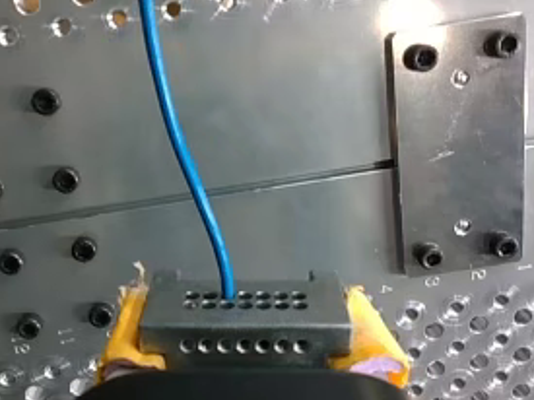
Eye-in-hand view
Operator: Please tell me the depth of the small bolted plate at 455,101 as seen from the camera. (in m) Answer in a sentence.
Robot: Measured from the camera, the small bolted plate at 455,101 is 0.223 m away.
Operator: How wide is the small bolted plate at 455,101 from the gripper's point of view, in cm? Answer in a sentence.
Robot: In reality, the small bolted plate at 455,101 is 5.0 cm wide.
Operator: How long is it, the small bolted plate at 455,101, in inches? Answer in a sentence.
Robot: The real-world length of the small bolted plate at 455,101 comes to approximately 3.9 in.
